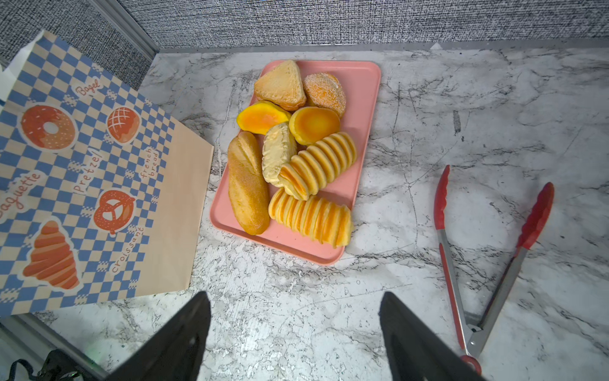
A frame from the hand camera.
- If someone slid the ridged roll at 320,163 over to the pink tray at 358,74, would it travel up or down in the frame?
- up
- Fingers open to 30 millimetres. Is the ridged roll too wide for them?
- yes
